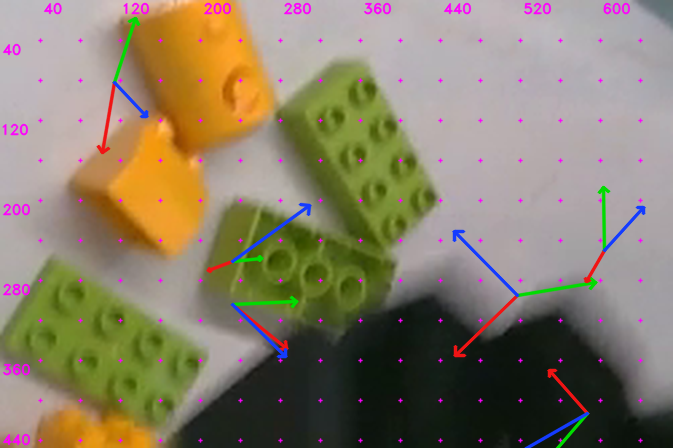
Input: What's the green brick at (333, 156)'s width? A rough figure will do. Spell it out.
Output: Four centimetres
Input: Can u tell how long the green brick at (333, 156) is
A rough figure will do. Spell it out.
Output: Seven centimetres
